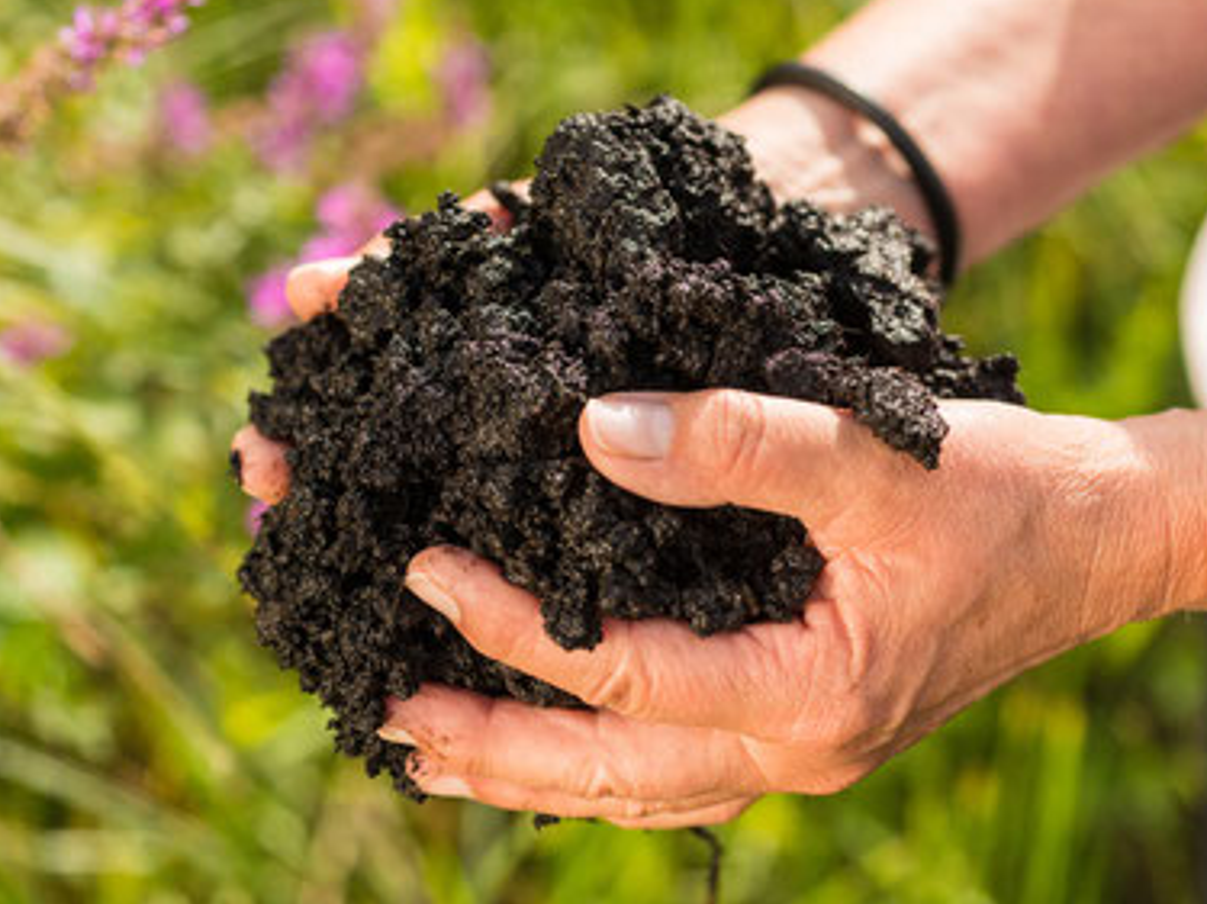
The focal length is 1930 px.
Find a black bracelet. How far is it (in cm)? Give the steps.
Location: (899, 143)
Edges: (799, 62), (960, 262)
Span in pixels = sqrt((960 - 799)^2 + (262 - 62)^2) = 257 px
Actual span ≈ 5.8 cm
Depth = focal length * actual span / span in pixels = 1930 * 5.8 / 257 = 43.6 cm
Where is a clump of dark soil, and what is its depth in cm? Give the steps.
Location: (523, 374)
Edges: (252, 593), (896, 220)
Span in pixels = sqrt((896 - 252)^2 + (593 - 220)^2) = 744 px
Actual span ≈ 14.1 cm
Depth = focal length * actual span / span in pixels = 1930 * 14.1 / 744 = 36.6 cm
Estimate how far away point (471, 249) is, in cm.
37.4
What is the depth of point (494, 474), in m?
0.35
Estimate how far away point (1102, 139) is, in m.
0.44
